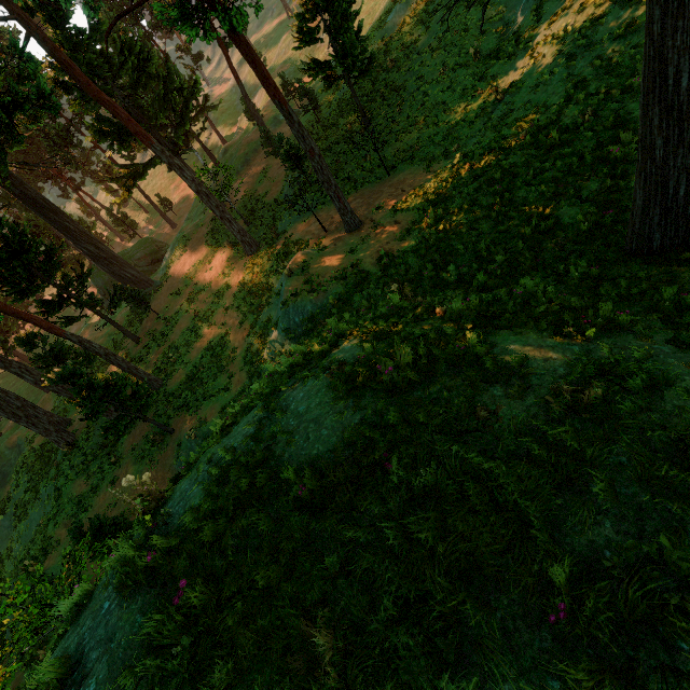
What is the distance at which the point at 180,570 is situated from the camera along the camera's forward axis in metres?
3.71

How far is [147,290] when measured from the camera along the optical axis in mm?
30734

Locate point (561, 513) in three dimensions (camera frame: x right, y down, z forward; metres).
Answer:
(1.64, 1.28, 2.62)

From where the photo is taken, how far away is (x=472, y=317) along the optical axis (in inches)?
227

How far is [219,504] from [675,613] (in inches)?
162

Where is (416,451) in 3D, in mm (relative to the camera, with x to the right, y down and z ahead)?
(719, 1065, 3459)

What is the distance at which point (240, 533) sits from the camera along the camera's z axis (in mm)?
3680

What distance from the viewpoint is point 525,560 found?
2420 mm

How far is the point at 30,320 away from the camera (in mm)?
16953

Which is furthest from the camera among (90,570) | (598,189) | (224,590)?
(90,570)

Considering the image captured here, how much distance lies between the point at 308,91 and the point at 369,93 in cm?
821

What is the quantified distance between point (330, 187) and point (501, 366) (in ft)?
44.8

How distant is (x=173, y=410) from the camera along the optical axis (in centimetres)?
1962

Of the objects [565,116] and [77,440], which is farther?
[77,440]

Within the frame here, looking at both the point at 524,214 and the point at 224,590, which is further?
the point at 524,214

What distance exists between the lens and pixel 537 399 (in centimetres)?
364

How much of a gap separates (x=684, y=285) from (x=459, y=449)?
5.24m

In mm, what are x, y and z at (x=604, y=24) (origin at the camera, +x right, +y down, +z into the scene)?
(8326, -10299, 11078)

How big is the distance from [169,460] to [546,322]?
718 inches

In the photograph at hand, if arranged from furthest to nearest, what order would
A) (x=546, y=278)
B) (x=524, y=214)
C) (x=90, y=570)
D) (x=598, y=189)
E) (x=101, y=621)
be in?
(x=90, y=570) > (x=524, y=214) > (x=598, y=189) > (x=546, y=278) > (x=101, y=621)

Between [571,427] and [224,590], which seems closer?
[571,427]

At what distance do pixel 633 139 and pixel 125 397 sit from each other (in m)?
21.8

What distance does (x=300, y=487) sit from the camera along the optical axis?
3.66 meters
